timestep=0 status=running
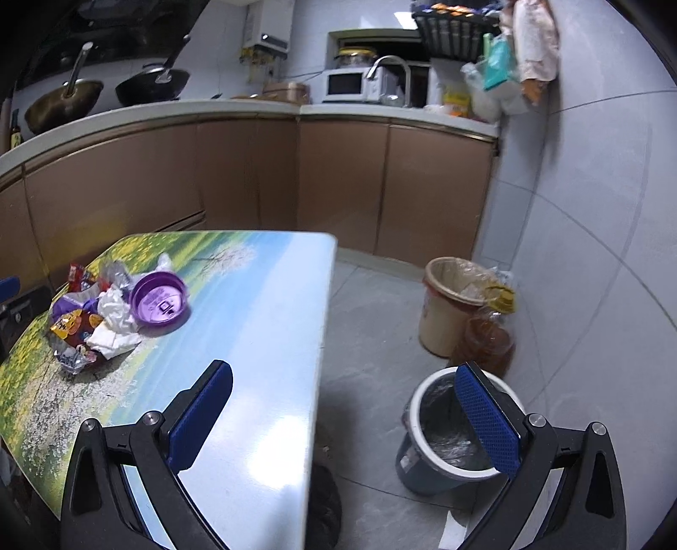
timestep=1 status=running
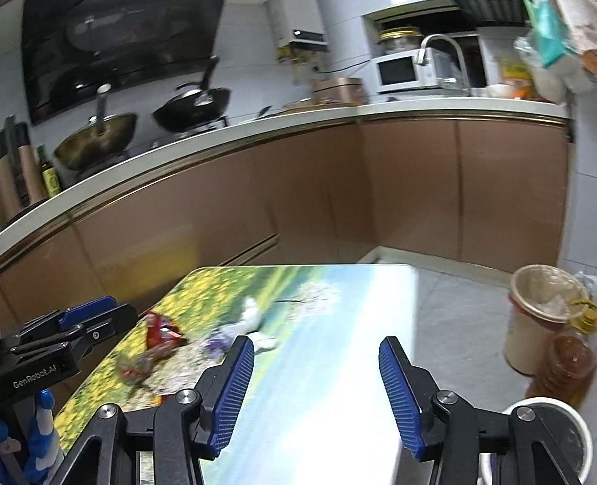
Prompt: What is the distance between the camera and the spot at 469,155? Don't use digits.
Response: Ninety centimetres.

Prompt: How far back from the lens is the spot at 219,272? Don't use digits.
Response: Seventy centimetres.

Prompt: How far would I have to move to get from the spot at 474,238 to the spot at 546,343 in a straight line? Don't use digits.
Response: Sixty centimetres.

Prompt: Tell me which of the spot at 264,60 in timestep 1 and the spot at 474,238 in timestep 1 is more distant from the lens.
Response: The spot at 264,60 in timestep 1.

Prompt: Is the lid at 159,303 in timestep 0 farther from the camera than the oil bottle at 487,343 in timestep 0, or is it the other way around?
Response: The oil bottle.

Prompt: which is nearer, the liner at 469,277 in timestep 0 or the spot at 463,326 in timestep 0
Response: The spot at 463,326 in timestep 0.

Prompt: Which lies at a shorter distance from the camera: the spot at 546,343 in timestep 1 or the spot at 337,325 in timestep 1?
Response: The spot at 337,325 in timestep 1.

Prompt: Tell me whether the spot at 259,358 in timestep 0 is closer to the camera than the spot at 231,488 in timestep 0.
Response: No.

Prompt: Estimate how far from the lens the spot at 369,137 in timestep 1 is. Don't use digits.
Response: One hundred eighteen centimetres.

